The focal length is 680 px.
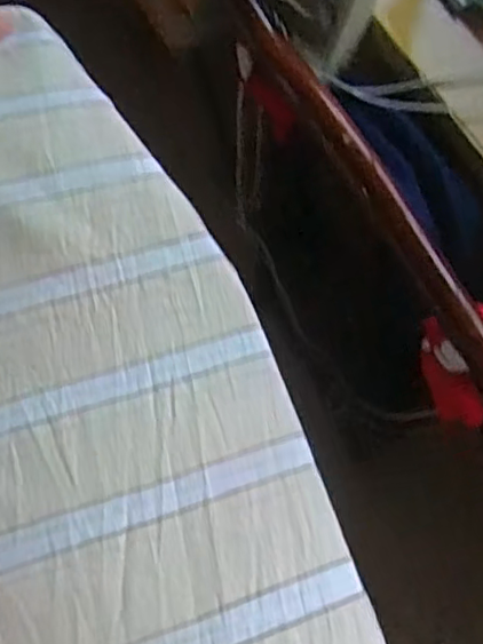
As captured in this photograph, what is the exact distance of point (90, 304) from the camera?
495 millimetres

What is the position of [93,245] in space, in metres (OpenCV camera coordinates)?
(-0.110, -0.058, 0.512)

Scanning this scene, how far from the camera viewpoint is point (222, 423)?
456 mm

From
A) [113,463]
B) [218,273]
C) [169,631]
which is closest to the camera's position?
[169,631]

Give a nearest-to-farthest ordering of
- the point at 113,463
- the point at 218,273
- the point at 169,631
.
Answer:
the point at 169,631 < the point at 113,463 < the point at 218,273

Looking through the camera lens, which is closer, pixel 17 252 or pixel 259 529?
pixel 259 529

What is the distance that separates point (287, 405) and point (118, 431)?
11.3 cm

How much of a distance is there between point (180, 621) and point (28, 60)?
473 millimetres

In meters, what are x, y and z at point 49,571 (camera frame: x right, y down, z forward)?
(-0.112, 0.146, 0.414)

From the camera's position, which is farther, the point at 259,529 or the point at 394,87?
the point at 394,87

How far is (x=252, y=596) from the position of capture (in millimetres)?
410

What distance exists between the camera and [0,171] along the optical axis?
0.526 metres

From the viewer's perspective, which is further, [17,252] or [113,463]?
[17,252]

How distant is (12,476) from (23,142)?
0.846 feet

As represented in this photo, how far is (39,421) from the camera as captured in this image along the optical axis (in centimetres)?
45.6

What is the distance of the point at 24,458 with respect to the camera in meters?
0.448

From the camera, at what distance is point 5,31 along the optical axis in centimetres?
60.7

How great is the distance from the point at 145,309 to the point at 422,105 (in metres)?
0.269

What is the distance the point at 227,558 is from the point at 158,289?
192mm

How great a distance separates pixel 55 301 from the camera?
0.497 metres

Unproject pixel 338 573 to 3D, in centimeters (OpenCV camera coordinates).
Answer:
(6.0, 15.3, 42.2)

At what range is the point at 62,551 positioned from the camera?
417 mm

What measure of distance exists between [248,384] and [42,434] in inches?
5.45
